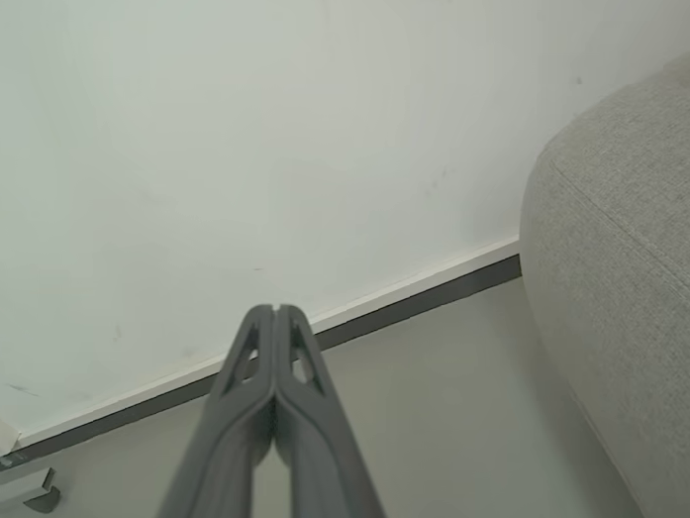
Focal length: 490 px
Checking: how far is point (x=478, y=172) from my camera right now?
around 26.8 in
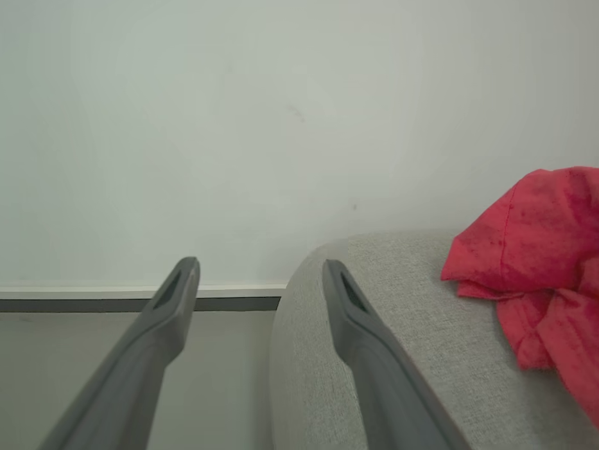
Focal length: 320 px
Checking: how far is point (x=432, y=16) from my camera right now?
around 18.7 in
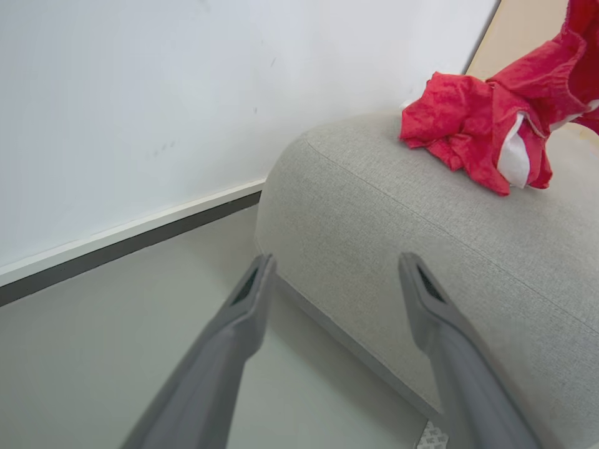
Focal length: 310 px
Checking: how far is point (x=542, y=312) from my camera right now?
around 11.2 in
